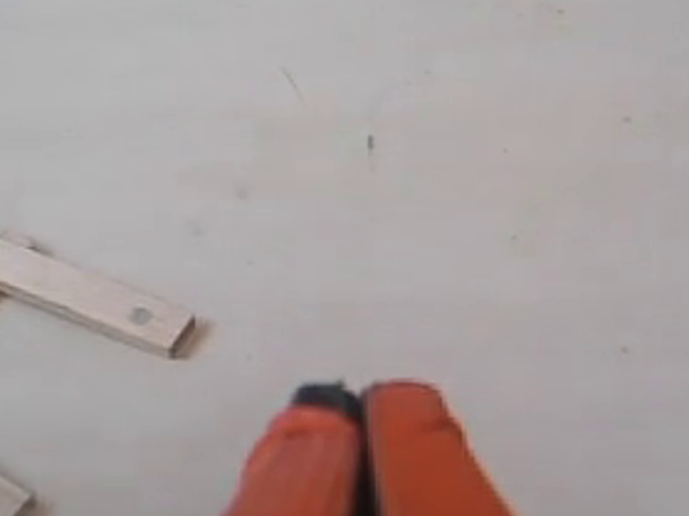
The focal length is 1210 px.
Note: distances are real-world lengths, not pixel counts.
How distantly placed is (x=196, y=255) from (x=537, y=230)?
0.446 ft

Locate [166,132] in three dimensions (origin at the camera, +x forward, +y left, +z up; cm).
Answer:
(54.2, 7.9, 5.6)

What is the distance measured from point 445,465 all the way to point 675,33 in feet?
1.582

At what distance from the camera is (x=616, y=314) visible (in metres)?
0.444

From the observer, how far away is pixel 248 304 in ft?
1.538

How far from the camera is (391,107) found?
1.756ft

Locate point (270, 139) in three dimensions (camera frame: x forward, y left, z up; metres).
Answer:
(0.530, 0.032, 0.052)

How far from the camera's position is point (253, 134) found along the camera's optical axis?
21.01 inches

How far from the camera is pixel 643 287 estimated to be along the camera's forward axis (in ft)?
1.481

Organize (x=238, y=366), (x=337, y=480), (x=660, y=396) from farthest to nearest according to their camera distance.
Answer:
(x=238, y=366), (x=660, y=396), (x=337, y=480)

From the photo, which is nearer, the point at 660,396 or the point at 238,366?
the point at 660,396

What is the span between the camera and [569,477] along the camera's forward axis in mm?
403

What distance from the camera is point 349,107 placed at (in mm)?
539

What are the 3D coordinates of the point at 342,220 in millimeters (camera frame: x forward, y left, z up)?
(492, 1, 15)

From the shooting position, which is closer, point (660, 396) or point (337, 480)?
point (337, 480)

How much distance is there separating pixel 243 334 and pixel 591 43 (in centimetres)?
21.6

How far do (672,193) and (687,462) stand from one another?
12.2 cm

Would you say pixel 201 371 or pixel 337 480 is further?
pixel 201 371

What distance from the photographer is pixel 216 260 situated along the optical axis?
48.6cm

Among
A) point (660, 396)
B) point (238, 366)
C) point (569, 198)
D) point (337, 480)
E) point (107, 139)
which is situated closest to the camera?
point (337, 480)

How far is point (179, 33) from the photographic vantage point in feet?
1.934

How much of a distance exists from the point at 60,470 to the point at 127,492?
0.088 ft
